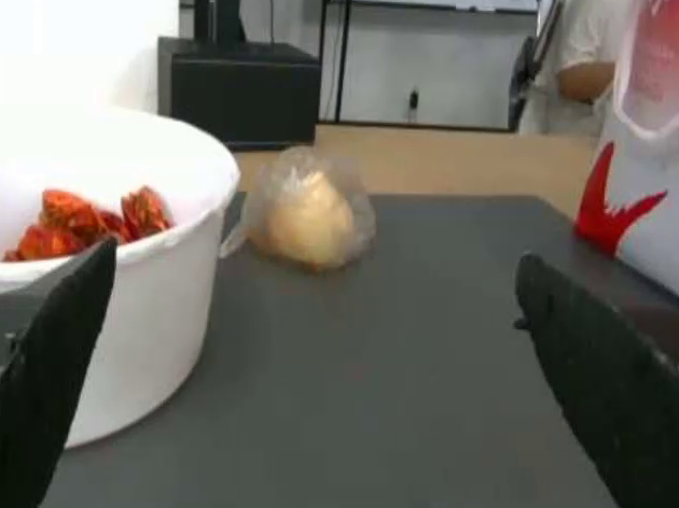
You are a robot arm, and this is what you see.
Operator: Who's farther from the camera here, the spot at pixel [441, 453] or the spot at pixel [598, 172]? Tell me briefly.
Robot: The farther one is the spot at pixel [598, 172].
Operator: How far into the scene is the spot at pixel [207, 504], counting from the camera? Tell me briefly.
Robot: Looks like 24.5 centimetres.
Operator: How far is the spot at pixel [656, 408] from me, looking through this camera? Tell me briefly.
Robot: Approximately 9.2 centimetres.
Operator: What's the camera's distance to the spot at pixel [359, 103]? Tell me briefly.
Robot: Estimated at 331.9 centimetres.
